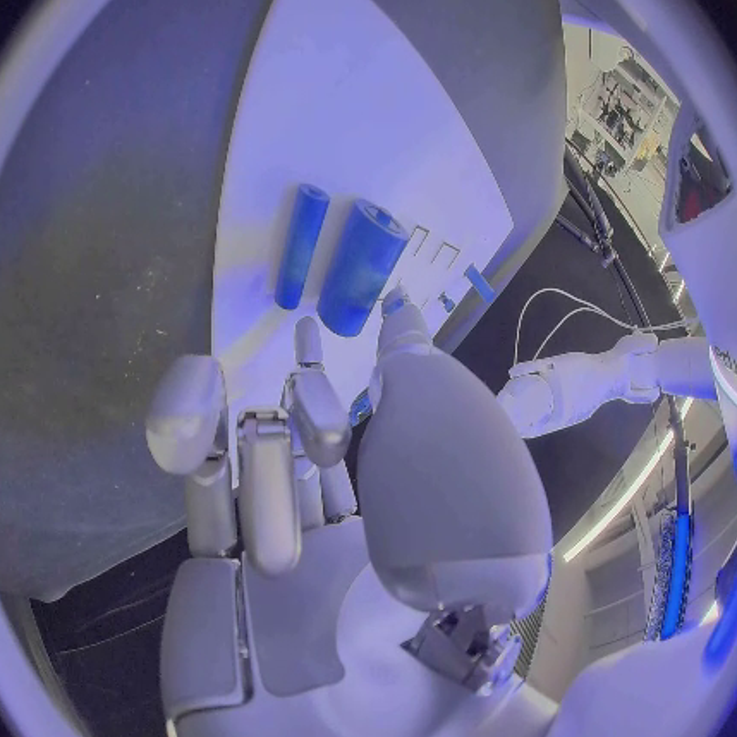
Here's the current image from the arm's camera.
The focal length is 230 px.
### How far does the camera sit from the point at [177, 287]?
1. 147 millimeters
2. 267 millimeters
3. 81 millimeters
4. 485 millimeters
3

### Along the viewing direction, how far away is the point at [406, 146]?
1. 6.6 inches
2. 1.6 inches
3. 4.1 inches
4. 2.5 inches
3

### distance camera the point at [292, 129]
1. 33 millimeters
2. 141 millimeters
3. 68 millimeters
3

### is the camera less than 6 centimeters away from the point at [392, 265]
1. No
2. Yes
1

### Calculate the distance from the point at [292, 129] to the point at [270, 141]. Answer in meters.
0.009 meters

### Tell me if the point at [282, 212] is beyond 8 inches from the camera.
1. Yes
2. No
2

